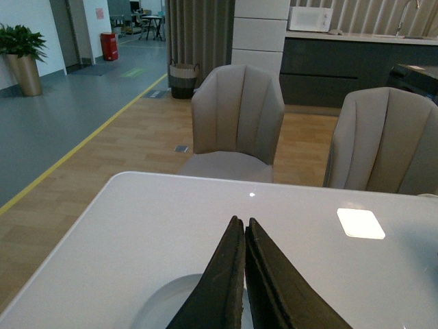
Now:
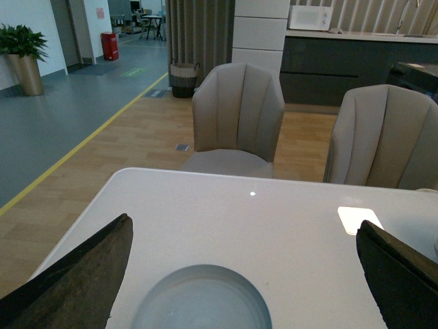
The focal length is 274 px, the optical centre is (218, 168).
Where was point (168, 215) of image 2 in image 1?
[165, 221]
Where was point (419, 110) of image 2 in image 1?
[420, 113]
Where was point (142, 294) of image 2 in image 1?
[137, 304]
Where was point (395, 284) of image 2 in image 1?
on the gripper
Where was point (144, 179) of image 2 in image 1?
[142, 183]
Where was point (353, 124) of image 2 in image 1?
[354, 127]
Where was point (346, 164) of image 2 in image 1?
[347, 167]
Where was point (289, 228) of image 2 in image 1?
[288, 235]
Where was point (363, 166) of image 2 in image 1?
[363, 169]
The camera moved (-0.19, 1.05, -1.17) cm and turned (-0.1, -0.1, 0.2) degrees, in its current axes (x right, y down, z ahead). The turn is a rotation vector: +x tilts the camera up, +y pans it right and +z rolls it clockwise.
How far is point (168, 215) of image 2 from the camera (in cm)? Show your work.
Match in image 1: (165, 221)
Lens distortion: small
Without the rotation = (165, 221) rotated by (0.1, 0.1, -0.2) degrees = (166, 221)
Disparity in y = 221 - 215 = 6 px, too small to triangulate
Depth: about 63.7 cm
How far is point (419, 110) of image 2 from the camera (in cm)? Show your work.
Match in image 1: (420, 113)
Lens distortion: small
Without the rotation = (420, 113) rotated by (0.1, 0.1, -0.2) degrees = (421, 112)
Disparity in x = 421 - 419 = 2 px, too small to triangulate
Depth: about 96.0 cm
